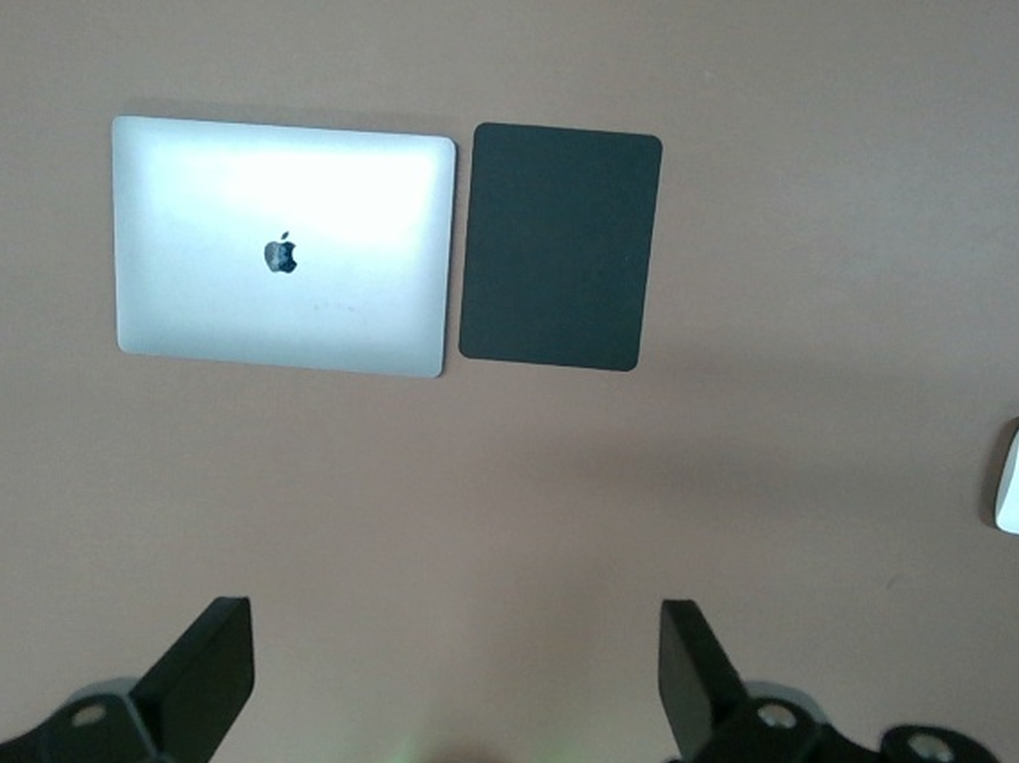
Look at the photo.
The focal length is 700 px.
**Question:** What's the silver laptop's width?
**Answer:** 0.212 m.

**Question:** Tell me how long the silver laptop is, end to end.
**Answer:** 0.306 m.

